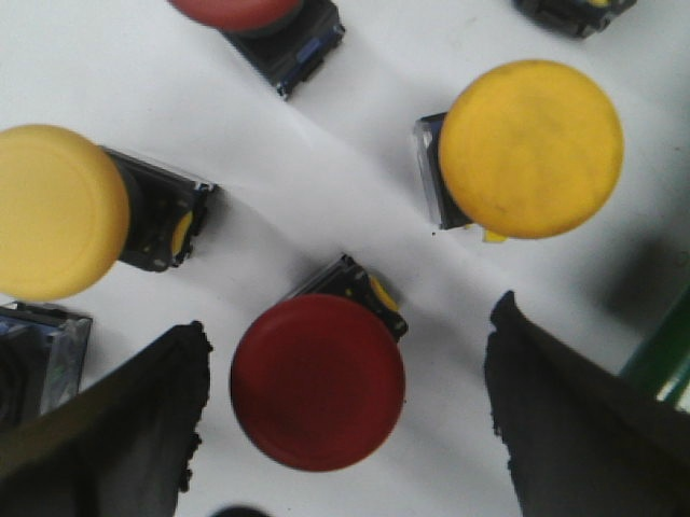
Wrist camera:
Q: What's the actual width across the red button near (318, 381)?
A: 0.038 m.
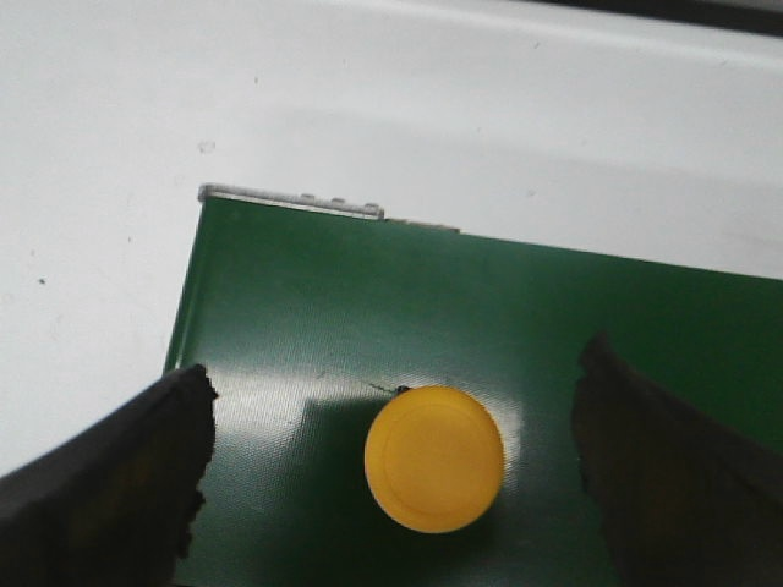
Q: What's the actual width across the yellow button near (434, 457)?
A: 0.038 m.
